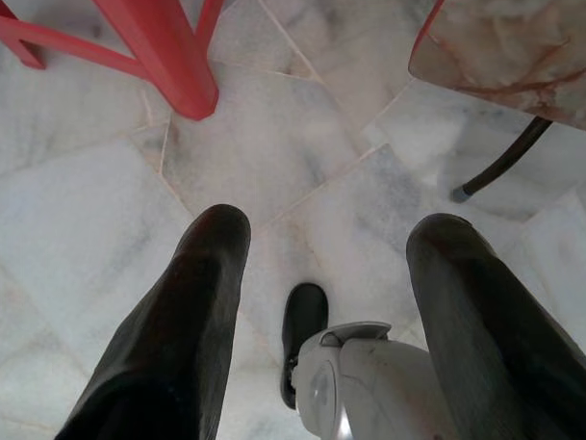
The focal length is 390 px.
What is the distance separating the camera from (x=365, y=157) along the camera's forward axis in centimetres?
66.7

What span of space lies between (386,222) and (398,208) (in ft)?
0.11

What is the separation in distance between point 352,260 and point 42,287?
517mm

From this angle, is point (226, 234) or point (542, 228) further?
point (542, 228)

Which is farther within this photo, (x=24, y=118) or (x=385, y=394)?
(x=24, y=118)

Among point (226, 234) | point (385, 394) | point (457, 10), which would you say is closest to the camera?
point (226, 234)

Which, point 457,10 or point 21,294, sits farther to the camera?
point 21,294

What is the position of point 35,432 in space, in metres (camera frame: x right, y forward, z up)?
(-0.418, 0.640, -0.345)

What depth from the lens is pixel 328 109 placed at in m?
0.67

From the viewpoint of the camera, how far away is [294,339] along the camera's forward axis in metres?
0.60

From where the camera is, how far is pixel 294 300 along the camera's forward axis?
634mm

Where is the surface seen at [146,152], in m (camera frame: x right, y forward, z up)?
(-0.247, 0.662, 0.114)

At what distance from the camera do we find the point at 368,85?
0.67m

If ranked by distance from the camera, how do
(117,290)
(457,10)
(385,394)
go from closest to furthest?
(385,394) → (457,10) → (117,290)

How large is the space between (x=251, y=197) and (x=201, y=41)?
0.814 ft

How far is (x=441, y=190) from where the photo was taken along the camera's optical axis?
66.5 centimetres

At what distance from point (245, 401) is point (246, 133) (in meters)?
0.45

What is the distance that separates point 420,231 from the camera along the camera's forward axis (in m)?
0.10

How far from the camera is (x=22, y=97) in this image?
668 millimetres

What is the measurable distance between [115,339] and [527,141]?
0.59m

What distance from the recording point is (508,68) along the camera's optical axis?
0.35 meters

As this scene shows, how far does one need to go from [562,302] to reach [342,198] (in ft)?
1.39

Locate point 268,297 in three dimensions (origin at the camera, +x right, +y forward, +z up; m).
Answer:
(-0.040, 0.652, -0.128)
